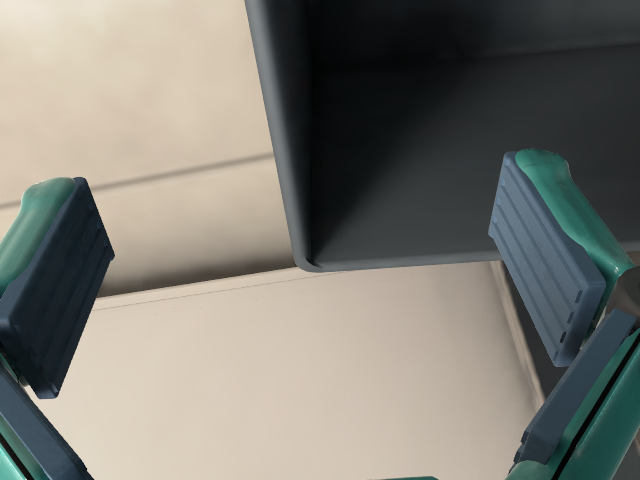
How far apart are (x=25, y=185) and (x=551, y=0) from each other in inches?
17.58

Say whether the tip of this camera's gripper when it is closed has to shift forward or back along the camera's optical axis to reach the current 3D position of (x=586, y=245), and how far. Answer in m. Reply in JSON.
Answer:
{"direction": "back", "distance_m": 0.034}

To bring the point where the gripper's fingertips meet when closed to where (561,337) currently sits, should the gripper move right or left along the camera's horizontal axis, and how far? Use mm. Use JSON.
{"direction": "right", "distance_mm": 51}

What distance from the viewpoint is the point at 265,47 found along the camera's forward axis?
0.621 ft

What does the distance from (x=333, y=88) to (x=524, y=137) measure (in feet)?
0.438

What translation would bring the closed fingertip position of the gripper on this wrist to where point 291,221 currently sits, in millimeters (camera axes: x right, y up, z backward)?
(-8, -1, -111)

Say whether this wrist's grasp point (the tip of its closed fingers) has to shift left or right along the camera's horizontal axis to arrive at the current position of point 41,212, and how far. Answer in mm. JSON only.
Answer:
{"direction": "left", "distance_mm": 53}

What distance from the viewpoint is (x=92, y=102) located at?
1.412ft

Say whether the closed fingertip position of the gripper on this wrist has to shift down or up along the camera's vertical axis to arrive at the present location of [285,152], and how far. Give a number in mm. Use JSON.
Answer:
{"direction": "up", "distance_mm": 26}

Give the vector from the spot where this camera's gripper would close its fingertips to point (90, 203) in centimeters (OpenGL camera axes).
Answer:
(-4.8, -0.1, 0.7)

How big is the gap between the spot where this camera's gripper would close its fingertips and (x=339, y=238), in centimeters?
14.5

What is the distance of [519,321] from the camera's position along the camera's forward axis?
36.0 centimetres

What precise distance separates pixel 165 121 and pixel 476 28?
245mm

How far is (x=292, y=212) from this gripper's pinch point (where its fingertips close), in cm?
10.8

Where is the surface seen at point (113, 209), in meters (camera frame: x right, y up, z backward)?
(-0.191, 0.028, -0.510)

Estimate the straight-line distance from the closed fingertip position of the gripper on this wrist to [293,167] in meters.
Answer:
0.094

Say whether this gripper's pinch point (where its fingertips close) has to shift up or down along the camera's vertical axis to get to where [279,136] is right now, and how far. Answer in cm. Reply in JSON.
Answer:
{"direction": "up", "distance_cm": 3.1}

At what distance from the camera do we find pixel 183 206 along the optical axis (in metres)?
0.508

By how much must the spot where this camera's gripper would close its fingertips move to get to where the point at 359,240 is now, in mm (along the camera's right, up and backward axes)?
(25, -9, -141)

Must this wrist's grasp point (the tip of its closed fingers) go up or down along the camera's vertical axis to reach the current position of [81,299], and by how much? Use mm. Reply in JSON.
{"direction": "down", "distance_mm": 22}
